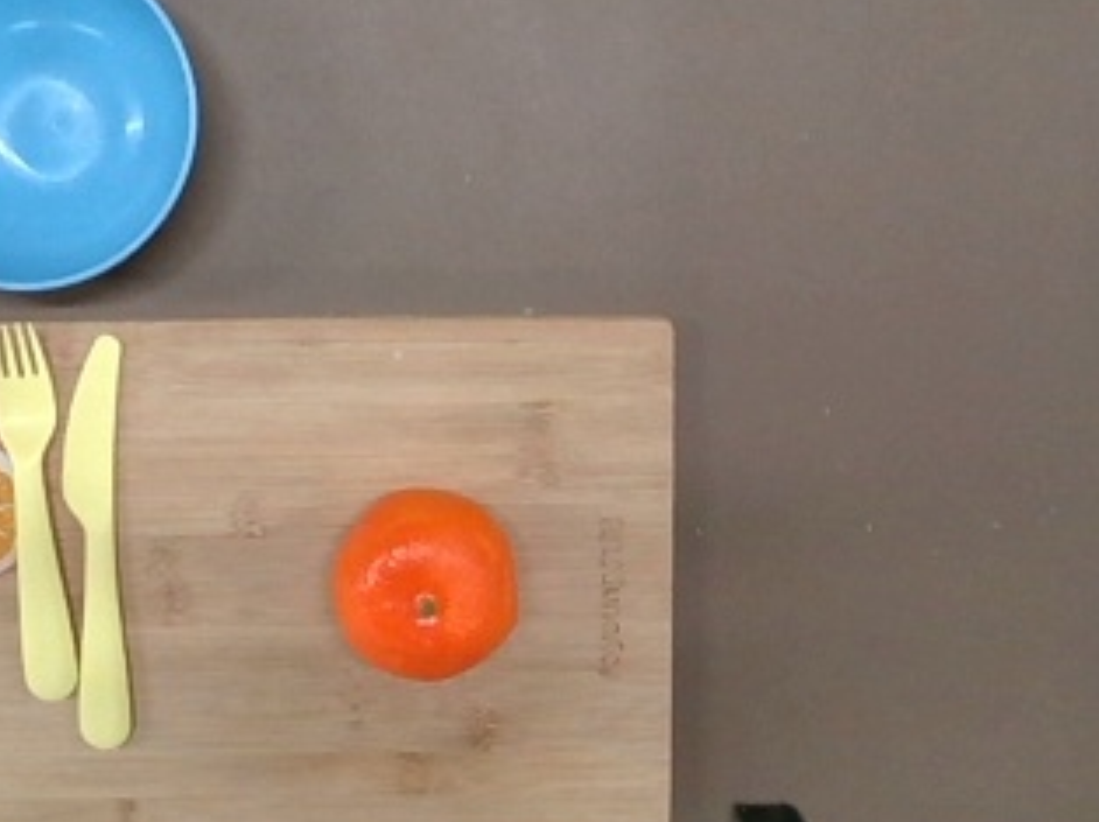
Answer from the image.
Which is the shorter object by length in real life, the orange at 425,561 or the blue bowl at 22,82?
the orange
Against the blue bowl at 22,82, is the orange at 425,561 positioned right or left in this shot?
right
Is the blue bowl at 22,82 sitting left or right of the cutting board at 278,753 in the photo?
left
